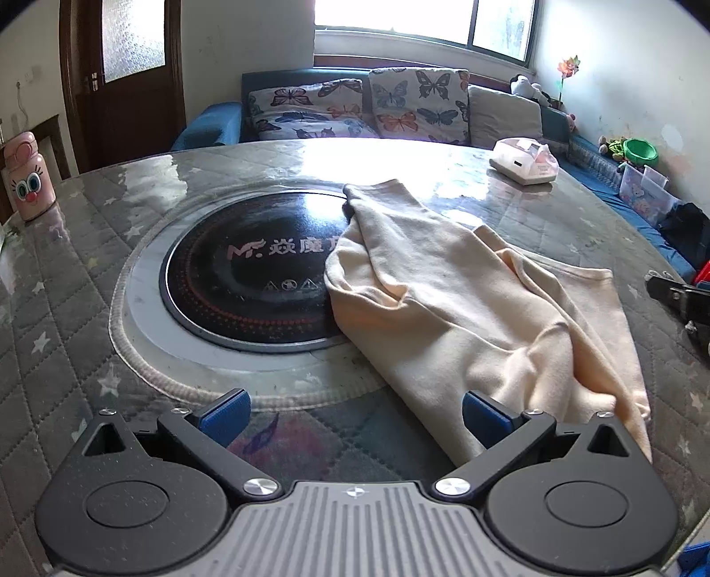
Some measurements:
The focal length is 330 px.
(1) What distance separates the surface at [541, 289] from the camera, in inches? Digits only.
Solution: 8.8
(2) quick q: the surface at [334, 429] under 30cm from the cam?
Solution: yes
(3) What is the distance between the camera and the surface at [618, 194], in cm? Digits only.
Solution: 149.0
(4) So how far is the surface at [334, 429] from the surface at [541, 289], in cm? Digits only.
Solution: 18.0
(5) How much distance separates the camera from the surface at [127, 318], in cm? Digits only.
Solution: 21.4
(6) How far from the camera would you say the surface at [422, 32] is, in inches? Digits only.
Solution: 75.1
